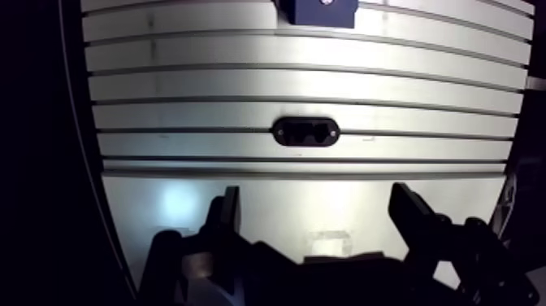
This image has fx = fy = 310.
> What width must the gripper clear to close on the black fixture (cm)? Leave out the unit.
4.6
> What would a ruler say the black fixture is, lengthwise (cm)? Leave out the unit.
11.0
